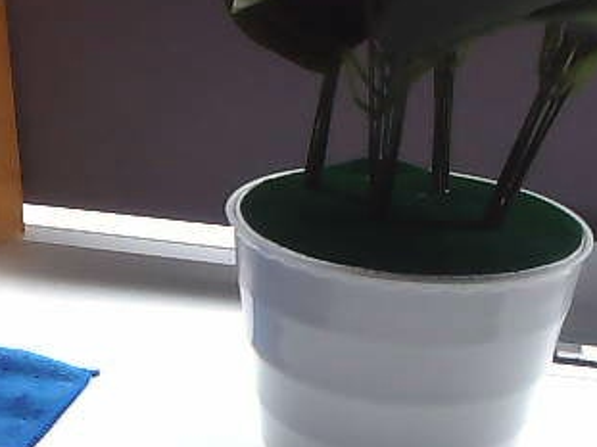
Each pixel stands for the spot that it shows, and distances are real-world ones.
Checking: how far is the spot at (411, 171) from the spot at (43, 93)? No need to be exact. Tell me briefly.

I'd say 0.37 metres.

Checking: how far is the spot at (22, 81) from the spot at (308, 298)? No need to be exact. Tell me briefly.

I'd say 0.44 metres.

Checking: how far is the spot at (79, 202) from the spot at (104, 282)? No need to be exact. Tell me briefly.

I'd say 0.11 metres.

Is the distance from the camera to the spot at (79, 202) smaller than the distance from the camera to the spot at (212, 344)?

nope

